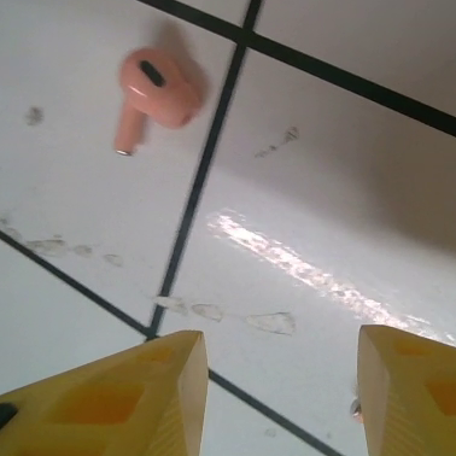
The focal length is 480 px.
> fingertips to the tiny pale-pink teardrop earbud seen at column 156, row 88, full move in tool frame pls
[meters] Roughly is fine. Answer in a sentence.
0.03 m left, 0.04 m up and 0.05 m forward to get there.
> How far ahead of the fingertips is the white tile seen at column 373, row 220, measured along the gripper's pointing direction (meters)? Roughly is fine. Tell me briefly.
0.03 m or so.
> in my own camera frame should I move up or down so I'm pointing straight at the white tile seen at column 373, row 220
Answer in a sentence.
Go up to aim at the white tile seen at column 373, row 220.
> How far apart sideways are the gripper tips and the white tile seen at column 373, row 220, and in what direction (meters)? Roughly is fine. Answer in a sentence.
It's 0.02 m right.
